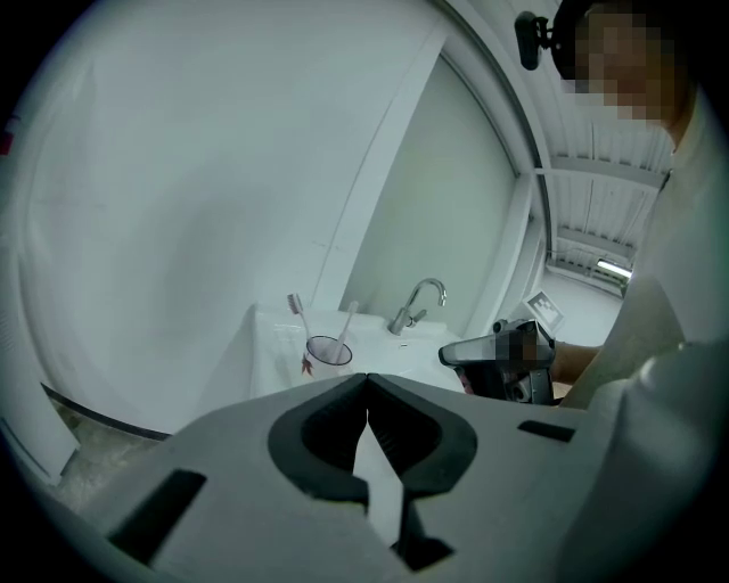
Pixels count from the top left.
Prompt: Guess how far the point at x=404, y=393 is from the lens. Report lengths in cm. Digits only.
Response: 8

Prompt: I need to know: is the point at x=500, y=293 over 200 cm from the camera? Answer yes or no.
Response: no

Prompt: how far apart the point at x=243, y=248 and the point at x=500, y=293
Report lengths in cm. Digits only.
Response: 197

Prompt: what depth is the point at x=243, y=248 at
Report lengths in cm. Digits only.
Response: 38

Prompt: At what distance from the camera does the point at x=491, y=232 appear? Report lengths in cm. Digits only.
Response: 129

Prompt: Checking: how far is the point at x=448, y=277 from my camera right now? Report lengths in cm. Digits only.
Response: 110

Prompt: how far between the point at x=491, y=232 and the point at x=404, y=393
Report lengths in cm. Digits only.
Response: 174

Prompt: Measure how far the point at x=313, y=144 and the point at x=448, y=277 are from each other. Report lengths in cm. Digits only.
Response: 106

